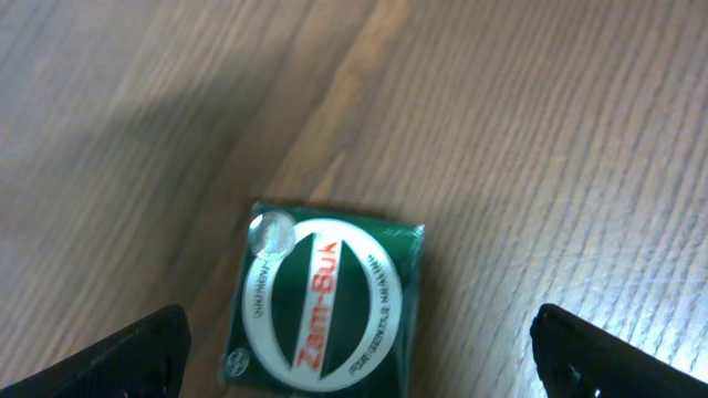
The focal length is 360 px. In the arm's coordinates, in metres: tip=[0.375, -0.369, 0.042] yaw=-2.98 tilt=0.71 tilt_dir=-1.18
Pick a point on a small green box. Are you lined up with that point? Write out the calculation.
Small green box: at (325, 300)
Spot straight below the gripper: (367, 318)
Gap right in the image ~ -0.013 m
Gap up in the image ~ 0.005 m
Image right, in the arm's axes = (cos(yaw), sin(yaw)) = (cos(-2.98), sin(-2.98)) = (-0.987, -0.161)
Image up, in the arm's axes = (-sin(yaw), cos(yaw)) = (0.161, -0.987)
Move = gap right * image right + gap up * image up = -0.013 * (-0.987, -0.161) + 0.005 * (0.161, -0.987) = (0.014, -0.003) m
New position = tip + move = (0.375, -0.369) + (0.014, -0.003) = (0.389, -0.372) m
Distance to move = sqrt(0.014**2 + (-0.003)**2) = 0.014 m
Lined up (within 0.02 m)? 0.014 < 0.02, so yes
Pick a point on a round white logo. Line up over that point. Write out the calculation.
Round white logo: at (335, 232)
Spot straight below the gripper: (367, 318)
Gap right in the image ~ -0.011 m
Gap up in the image ~ 0.028 m
Image right, in the arm's axes = (cos(yaw), sin(yaw)) = (cos(-2.98), sin(-2.98)) = (-0.987, -0.161)
Image up, in the arm's axes = (-sin(yaw), cos(yaw)) = (0.161, -0.987)
Move = gap right * image right + gap up * image up = -0.011 * (-0.987, -0.161) + 0.028 * (0.161, -0.987) = (0.015, -0.026) m
New position = tip + move = (0.375, -0.369) + (0.015, -0.026) = (0.390, -0.395) m
Distance to move = sqrt(0.015**2 + (-0.026)**2) = 0.030 m
Lined up before moving (within 0.02 m)? 0.030 >= 0.02, so no
